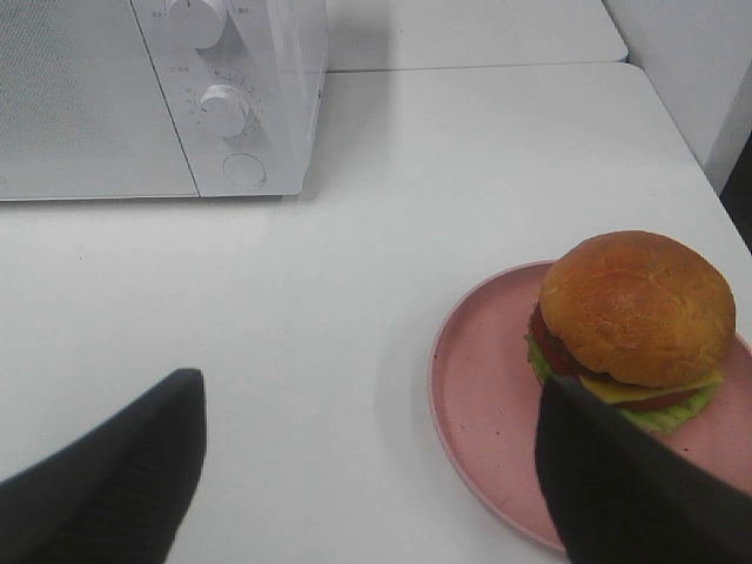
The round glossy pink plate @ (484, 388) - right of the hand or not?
yes
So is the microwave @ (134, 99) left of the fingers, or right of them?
left
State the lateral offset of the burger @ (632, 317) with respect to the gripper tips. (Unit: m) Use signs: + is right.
0.141
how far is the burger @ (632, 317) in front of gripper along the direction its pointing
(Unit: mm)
181
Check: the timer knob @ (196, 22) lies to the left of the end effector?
yes
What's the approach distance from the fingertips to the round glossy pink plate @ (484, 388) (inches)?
9.0
